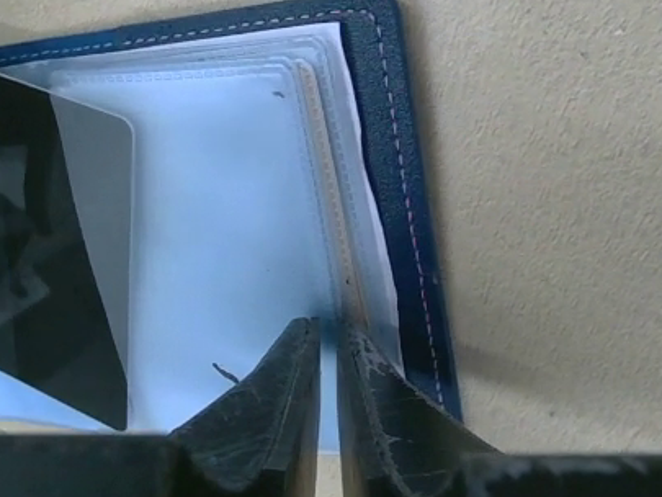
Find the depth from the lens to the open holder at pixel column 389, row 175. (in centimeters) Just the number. 13.4
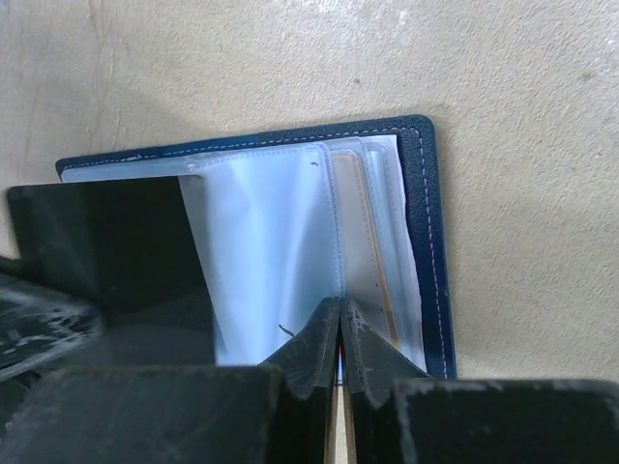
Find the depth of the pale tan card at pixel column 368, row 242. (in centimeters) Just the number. 13.6
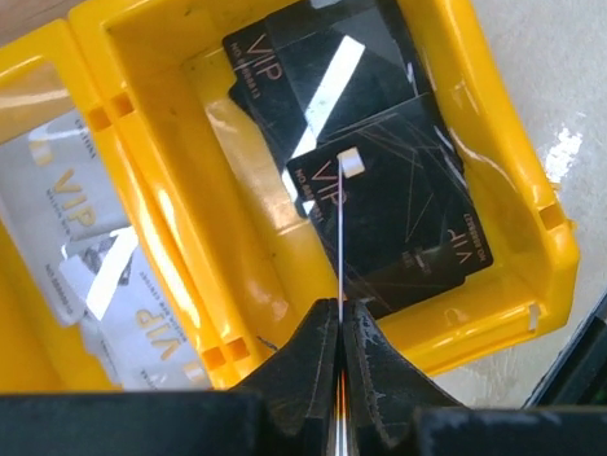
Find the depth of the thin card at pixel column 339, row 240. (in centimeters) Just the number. 24.6
